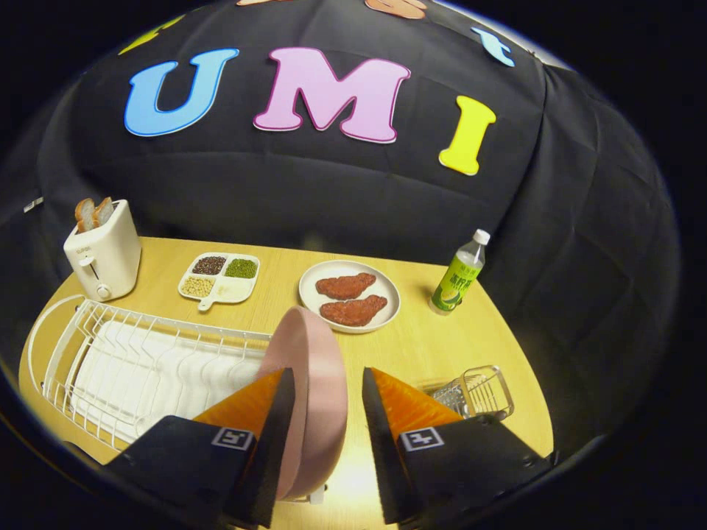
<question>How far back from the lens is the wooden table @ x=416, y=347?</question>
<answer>0.394m.</answer>
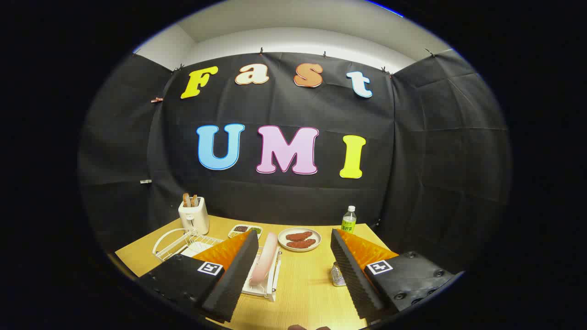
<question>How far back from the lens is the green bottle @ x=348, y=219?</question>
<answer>0.579m.</answer>
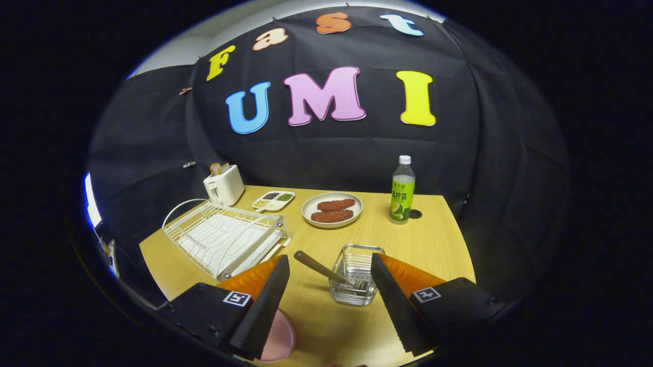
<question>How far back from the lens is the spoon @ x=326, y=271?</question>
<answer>0.205m.</answer>
